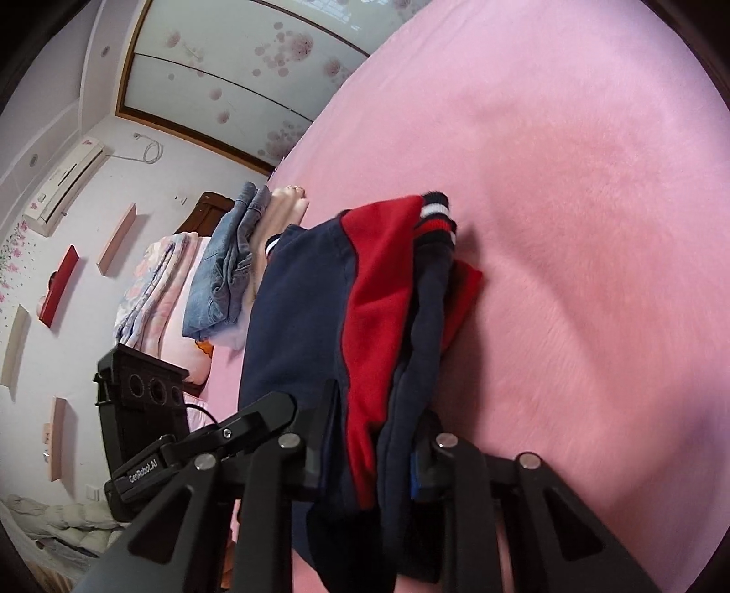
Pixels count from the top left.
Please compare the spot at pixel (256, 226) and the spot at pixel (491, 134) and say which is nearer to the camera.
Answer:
spot at pixel (491, 134)
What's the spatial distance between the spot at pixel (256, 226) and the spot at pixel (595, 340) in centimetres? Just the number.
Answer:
47
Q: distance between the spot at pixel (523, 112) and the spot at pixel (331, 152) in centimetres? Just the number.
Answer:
45
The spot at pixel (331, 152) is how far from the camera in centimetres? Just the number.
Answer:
49
